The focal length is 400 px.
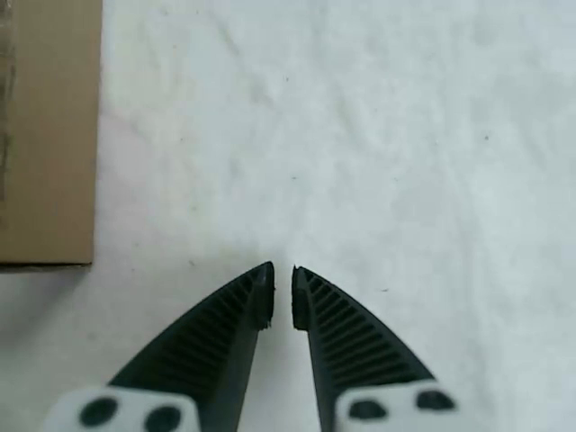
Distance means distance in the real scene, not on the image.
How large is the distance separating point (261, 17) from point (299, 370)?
163mm

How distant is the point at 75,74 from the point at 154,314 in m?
0.105

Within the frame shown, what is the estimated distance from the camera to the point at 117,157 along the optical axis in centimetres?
18.5

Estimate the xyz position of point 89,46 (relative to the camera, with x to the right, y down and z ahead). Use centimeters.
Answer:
(-9.1, -7.5, 17.9)

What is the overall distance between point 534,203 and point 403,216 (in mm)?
61

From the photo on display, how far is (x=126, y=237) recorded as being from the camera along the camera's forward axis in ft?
0.591

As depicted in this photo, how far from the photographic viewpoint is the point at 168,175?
18.5 cm

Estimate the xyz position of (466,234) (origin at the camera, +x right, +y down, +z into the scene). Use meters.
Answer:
(0.079, 0.008, 0.188)

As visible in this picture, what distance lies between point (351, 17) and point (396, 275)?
0.125 meters

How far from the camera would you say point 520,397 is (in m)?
0.178

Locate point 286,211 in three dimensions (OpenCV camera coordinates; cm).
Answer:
(-0.4, -0.2, 18.5)

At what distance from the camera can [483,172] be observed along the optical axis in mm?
190

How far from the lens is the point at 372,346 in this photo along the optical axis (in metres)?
0.097

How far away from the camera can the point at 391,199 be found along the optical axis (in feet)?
0.615

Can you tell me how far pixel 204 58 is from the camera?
0.192 metres

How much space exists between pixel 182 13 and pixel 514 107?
0.165 meters

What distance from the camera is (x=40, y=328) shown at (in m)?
0.172

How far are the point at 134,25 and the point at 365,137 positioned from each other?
121 millimetres
